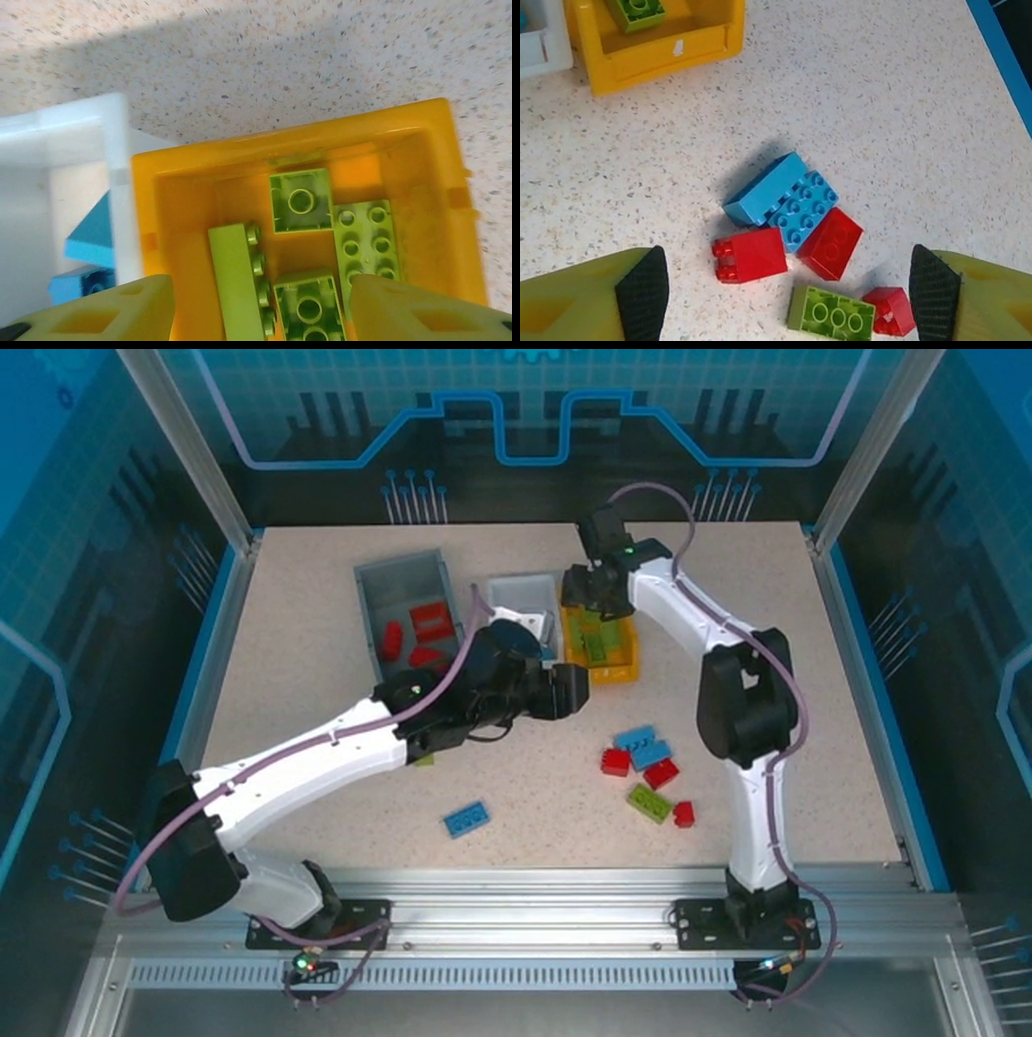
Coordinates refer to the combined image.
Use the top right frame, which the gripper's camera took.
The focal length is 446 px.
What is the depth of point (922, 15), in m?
0.533
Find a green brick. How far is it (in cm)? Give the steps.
Pixel: (832, 312)
Endpoints: (826, 336), (838, 294)
Span in the image = √((838 - 826)² + (336 - 294)²) = 44 px
Real span ≈ 3.1 cm
Distance = focal length · real span / span in the image = 446 · 3.1 / 44 = 31.4 cm
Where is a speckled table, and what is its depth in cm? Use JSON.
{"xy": [875, 41], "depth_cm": 47.7}
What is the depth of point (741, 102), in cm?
37.3
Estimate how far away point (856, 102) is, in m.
0.436
